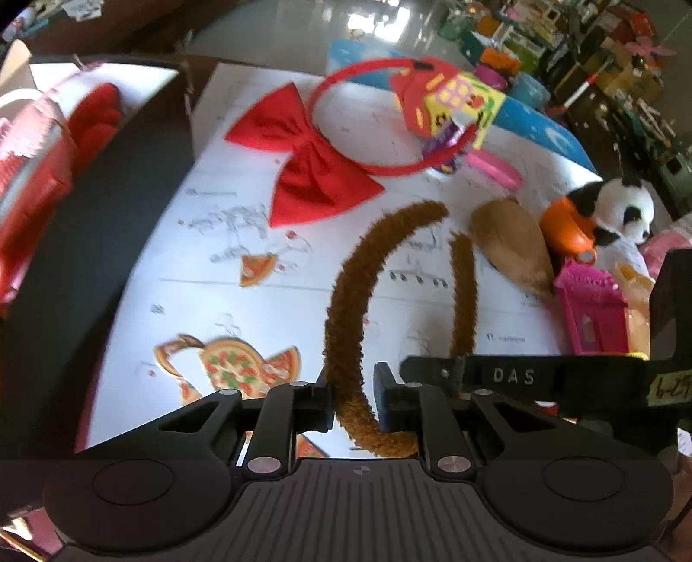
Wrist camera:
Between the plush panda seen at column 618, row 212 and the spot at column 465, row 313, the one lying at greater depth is the plush panda seen at column 618, row 212.
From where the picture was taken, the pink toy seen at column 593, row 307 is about 30.3 cm away.
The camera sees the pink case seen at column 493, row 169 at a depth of 34.0 cm.
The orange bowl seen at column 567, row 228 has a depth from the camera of 29.2 cm.
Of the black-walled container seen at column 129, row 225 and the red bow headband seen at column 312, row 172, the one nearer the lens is the black-walled container.
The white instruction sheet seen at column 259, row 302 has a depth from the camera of 21.7 cm.
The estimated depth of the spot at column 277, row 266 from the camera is 23.0 cm.
